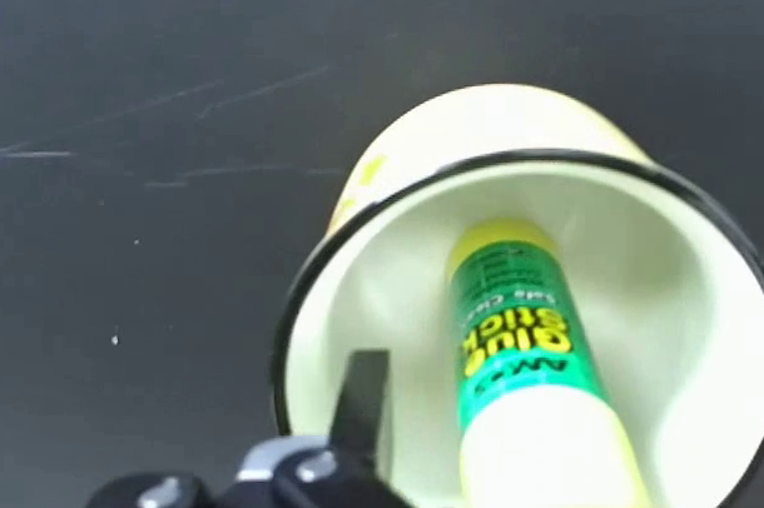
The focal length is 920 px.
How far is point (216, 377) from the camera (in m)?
0.265
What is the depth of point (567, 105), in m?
0.223
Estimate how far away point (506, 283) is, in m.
0.201
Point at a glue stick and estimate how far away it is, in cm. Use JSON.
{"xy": [559, 502], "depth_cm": 15.0}
